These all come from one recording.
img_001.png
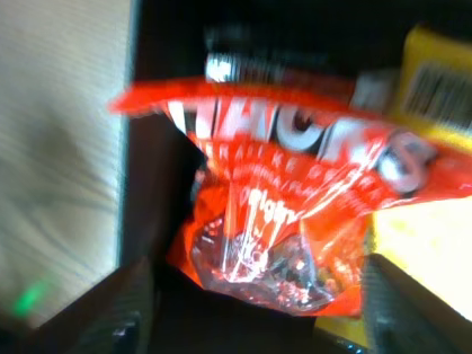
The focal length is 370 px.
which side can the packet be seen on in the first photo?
right
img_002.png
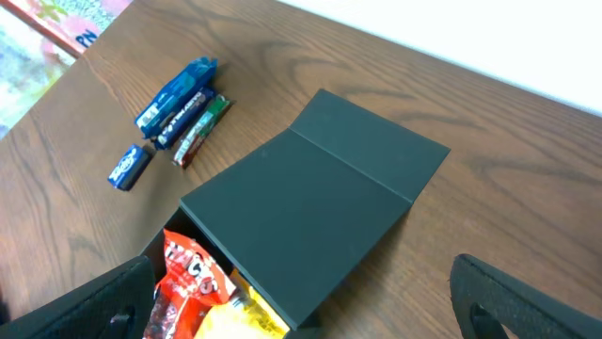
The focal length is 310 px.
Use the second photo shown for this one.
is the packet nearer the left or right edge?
left
